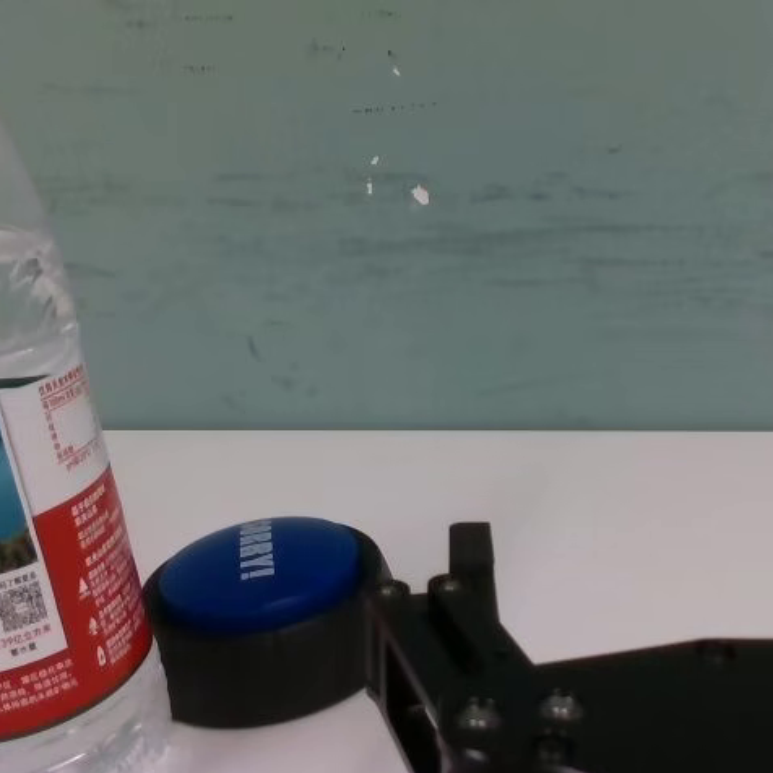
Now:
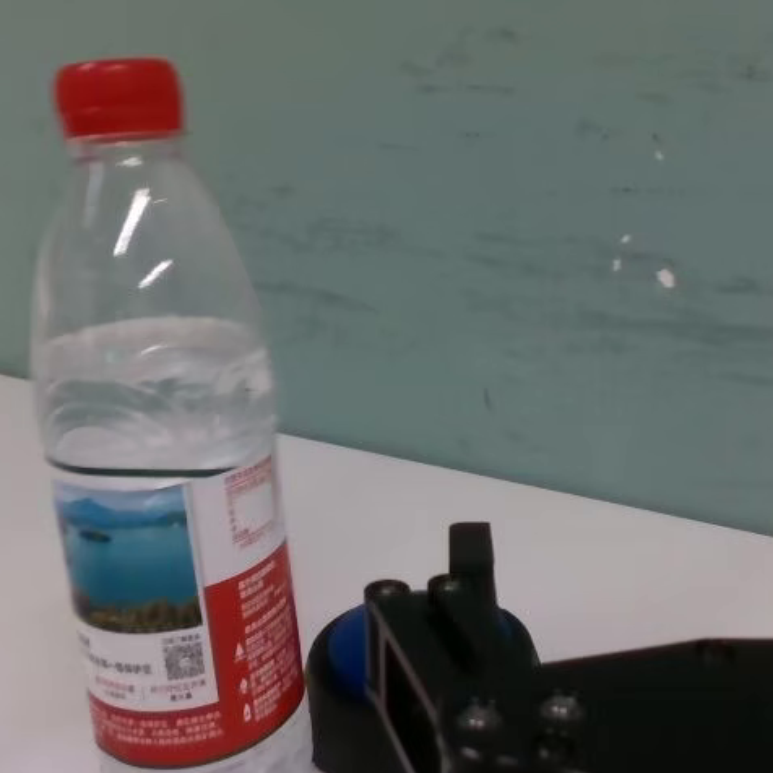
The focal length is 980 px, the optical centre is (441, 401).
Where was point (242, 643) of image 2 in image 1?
[85, 578]
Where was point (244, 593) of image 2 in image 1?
[79, 520]
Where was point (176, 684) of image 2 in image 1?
[15, 635]
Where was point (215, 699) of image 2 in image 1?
[63, 645]
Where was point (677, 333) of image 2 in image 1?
[439, 249]
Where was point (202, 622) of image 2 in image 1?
[36, 558]
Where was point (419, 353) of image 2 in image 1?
[170, 313]
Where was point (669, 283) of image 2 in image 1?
[425, 200]
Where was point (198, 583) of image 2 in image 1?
[26, 513]
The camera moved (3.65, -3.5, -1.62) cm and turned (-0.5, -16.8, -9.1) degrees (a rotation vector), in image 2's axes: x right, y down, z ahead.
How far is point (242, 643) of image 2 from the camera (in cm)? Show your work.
In image 1: (85, 578)
Lens distortion: small
With the camera's turn undone = (85, 578) rotated by (0.5, 16.8, 9.1) degrees = (365, 526)
Shift in x = 365 - 242 = 123 px
Pixels from centre = 365 - 441 = -76 px
Depth = (focal length × move right - pixels from centre × move ahead) / shift = (980 × 3.65 - (-76) × (-1.62)) / 123 = (3577 - 123.12) / 123 = 3453.88 / 123 = 28.1 cm
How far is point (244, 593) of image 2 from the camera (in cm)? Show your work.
In image 1: (79, 520)
Lens distortion: small
With the camera's turn undone = (79, 520) rotated by (0.5, 16.8, 9.1) degrees = (368, 471)
Shift in x = 368 - 244 = 124 px
Pixels from centre = 368 - 441 = -73 px
Depth = (focal length × move right - pixels from centre × move ahead) / shift = (980 × 3.65 - (-73) × (-1.62)) / 124 = (3577 - 118.26) / 124 = 3458.74 / 124 = 27.9 cm
